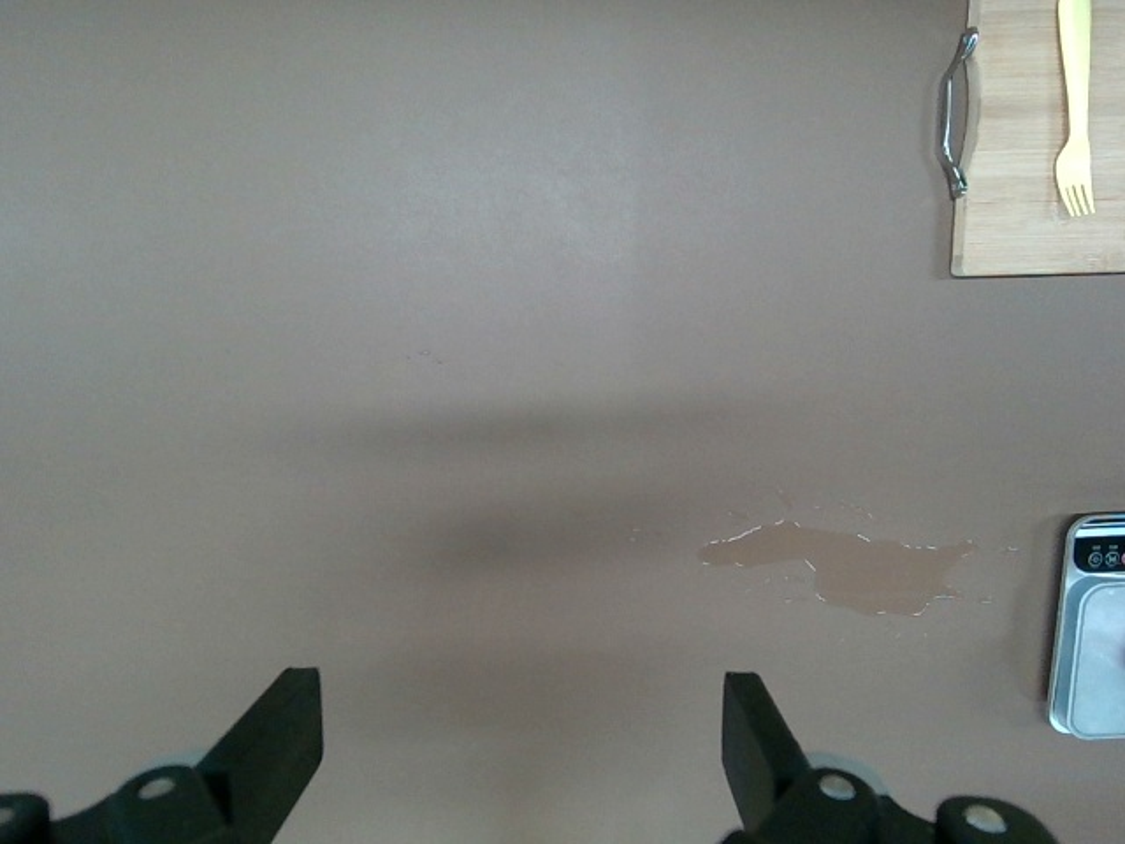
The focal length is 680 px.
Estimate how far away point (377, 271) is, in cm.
51.6
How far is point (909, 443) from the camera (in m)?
0.562
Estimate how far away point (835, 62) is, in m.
0.499
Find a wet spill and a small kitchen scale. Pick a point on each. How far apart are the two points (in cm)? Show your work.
Wet spill: pixel (865, 575), depth ≈ 58.4 cm
Small kitchen scale: pixel (1087, 667), depth ≈ 57.3 cm
Gap in the image plane ≈ 19.9 cm
Depth gap = 58.4 − 57.3 = 1.1 cm
Distance = √(gap in the image plane² + depth gap²) = √(19.9² + 1.1²) = 19.9 cm
